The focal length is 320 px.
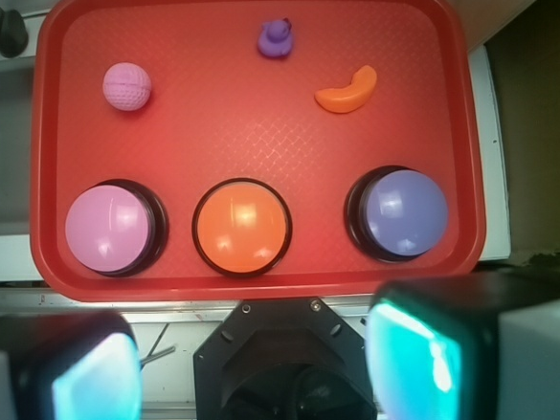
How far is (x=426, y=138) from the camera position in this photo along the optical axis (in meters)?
0.316

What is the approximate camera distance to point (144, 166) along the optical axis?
292 millimetres

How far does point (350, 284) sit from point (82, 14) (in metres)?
0.380

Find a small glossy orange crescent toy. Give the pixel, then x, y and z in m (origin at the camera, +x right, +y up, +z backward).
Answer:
(347, 91), at (0.064, 0.112, -0.303)

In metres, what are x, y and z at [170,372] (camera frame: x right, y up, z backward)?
(-0.102, -0.153, -0.282)

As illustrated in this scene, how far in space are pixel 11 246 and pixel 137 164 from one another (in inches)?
6.05

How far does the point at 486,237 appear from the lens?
328 mm

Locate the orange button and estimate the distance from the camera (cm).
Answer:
[242,227], 25.4 cm

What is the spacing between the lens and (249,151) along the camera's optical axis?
11.85 inches

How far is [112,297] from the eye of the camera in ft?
0.881

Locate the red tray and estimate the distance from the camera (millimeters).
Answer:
(254, 126), 303 millimeters

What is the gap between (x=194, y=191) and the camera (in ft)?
0.965

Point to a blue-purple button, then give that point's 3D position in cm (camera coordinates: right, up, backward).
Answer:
[403, 211], at (10.4, -0.2, -27.1)

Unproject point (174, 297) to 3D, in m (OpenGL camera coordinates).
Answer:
(-0.093, -0.077, -0.272)

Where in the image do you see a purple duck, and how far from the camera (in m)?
(274, 38), 0.296 m

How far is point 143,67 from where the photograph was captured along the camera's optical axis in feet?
0.984

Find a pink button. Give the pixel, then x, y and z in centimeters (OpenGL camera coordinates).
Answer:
(110,229), at (-13.6, -1.5, -24.2)

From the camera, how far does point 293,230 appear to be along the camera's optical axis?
0.978 feet

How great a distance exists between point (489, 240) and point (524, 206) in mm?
47

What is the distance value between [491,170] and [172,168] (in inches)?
12.83
